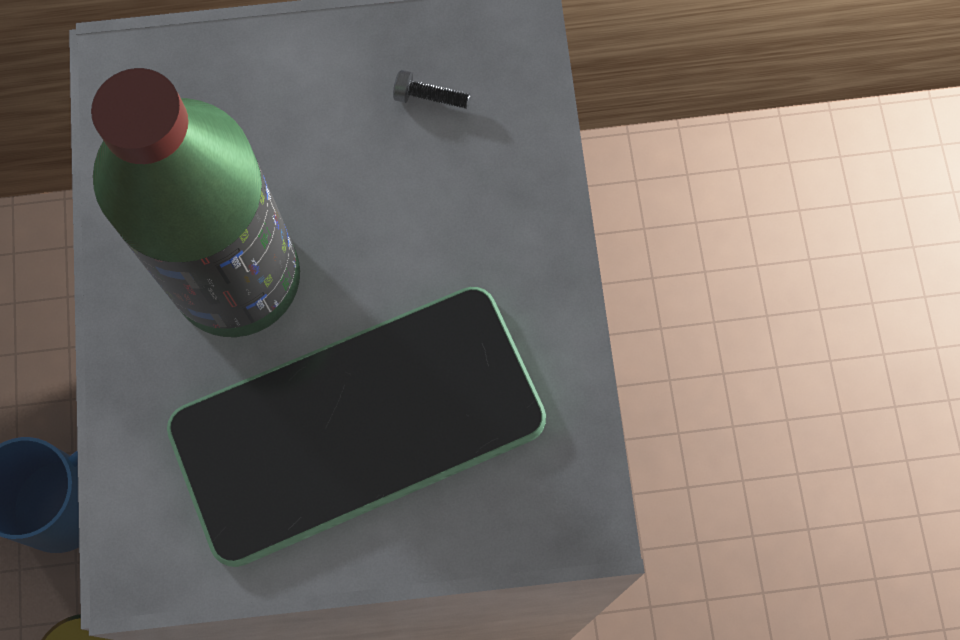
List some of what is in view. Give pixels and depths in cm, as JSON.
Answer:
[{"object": "bolt", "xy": [426, 91], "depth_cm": 62.0}, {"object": "bottle", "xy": [192, 204], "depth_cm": 46.8}]

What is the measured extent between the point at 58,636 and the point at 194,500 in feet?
2.01

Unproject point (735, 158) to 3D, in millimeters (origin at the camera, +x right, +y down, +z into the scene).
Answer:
(249, -157, 1260)

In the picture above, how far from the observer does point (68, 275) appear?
1233mm

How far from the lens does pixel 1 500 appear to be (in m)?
1.13

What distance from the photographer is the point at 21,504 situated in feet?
3.83

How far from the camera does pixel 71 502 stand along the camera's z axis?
1.07 metres

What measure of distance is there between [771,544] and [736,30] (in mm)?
580

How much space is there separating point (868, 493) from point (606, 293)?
0.30 meters

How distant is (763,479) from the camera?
1169 millimetres

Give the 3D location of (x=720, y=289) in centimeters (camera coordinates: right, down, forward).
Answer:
(22.7, -2.9, 122.2)

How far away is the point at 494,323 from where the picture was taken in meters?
0.59

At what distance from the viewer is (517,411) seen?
0.58 m

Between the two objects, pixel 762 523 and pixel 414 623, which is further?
pixel 762 523

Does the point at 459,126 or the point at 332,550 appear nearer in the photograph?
the point at 332,550

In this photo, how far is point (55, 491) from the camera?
1169 millimetres

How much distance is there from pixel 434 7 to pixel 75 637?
2.306 feet

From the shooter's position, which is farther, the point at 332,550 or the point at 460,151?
the point at 460,151
